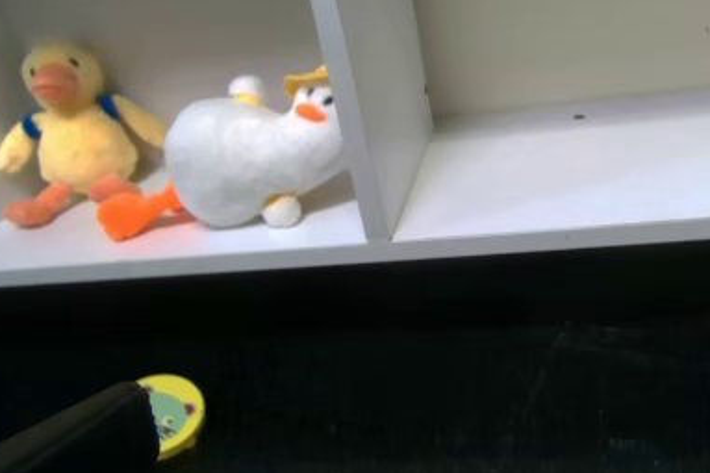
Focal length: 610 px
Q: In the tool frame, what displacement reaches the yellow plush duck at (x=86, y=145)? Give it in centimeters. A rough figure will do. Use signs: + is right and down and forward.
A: -26, 8, 32
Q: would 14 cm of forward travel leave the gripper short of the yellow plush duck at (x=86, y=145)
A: yes
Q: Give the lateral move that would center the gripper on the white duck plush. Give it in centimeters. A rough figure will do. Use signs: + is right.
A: -11
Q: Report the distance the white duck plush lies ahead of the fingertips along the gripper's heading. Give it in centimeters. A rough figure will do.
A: 24
